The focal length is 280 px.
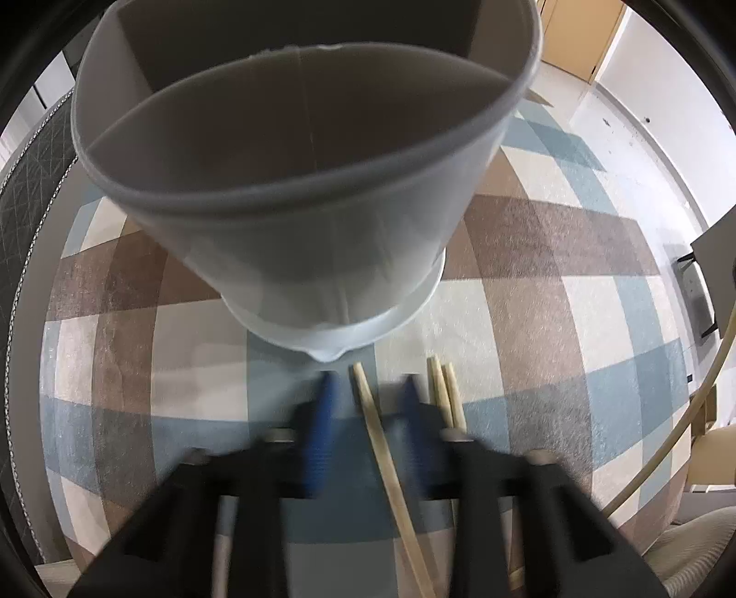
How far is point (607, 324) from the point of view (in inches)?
5.26

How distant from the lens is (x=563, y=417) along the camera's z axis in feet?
0.379

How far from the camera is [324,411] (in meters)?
0.093

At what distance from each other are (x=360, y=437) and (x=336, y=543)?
0.053m

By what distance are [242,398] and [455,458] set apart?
0.092 meters

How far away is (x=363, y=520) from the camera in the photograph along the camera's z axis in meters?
0.099

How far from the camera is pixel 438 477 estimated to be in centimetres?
6.6

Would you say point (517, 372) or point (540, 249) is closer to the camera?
point (517, 372)

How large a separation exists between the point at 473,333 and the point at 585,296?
0.293 ft

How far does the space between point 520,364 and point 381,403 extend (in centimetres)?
7.2

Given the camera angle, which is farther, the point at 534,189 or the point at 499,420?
the point at 534,189

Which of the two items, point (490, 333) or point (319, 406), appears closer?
point (319, 406)

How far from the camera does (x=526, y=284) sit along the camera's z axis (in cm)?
13.9

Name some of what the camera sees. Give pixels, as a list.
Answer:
- white utensil holder [303, 193]
- dark mesh chair [27, 193]

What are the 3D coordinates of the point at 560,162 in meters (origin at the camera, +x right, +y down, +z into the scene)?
(0.173, -0.136, 0.183)

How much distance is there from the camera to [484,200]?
158 millimetres

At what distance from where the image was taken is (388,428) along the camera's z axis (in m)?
0.114

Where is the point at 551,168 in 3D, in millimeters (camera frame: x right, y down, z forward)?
(155, -123, 178)
